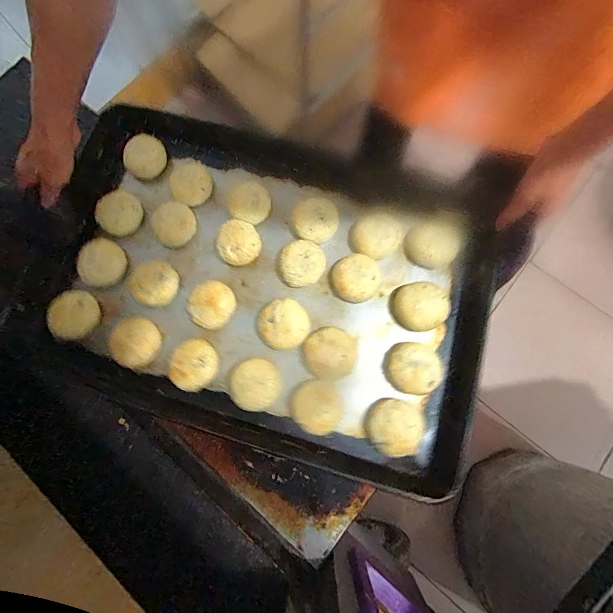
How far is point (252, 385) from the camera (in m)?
0.411
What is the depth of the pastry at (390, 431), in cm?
40.8
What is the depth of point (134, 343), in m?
0.423
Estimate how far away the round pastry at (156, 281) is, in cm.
45.6
